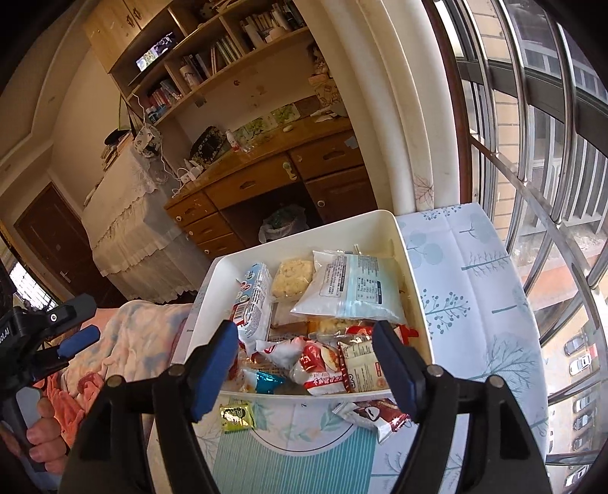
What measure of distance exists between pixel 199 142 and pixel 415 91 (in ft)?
4.46

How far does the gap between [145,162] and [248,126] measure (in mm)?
696

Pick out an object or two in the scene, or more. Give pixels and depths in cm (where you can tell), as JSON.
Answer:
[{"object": "pale rice cake", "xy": [290, 276], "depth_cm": 36.0}, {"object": "wooden desk", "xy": [266, 178], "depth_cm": 96.4}, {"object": "dark red packet", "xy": [374, 416], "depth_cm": 21.0}, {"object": "white bin", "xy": [390, 238]}, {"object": "yellow-green packet", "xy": [236, 416], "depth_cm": 27.1}, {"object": "blue label", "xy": [353, 288], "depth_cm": 27.1}]

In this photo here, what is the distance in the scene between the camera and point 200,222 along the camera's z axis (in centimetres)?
122.5

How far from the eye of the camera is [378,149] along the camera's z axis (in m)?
0.37

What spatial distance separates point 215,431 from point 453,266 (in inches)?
17.83

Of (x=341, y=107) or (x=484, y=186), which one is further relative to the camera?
(x=341, y=107)

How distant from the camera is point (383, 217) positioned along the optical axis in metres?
0.32

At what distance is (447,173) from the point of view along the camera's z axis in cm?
32.4

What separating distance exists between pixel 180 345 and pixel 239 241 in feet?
2.98

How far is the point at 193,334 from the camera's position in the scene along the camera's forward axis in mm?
313

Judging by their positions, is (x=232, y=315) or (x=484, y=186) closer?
(x=232, y=315)

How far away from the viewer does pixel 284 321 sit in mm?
338

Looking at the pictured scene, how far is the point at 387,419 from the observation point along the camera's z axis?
201 millimetres

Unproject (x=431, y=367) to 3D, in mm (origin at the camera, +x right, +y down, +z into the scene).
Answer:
(48, 40, 72)

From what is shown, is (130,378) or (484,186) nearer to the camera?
(484,186)

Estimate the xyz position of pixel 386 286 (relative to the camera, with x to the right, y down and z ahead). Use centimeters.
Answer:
(10.3, 3.1, 28.0)

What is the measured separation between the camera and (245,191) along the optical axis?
1.03 m
